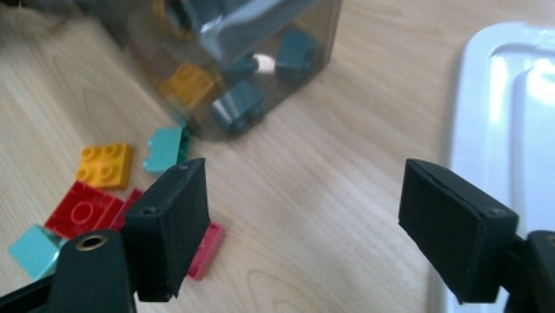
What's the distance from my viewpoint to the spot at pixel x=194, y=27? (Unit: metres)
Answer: 0.102 m.
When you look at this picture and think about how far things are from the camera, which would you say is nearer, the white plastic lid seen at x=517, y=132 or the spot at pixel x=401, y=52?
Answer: The white plastic lid seen at x=517, y=132.
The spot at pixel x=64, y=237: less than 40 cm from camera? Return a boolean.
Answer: True
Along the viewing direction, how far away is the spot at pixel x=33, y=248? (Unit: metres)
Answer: 0.172 m.
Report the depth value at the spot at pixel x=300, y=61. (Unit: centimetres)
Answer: 18.9 cm.
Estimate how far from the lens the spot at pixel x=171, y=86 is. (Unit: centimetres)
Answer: 13.6 cm.
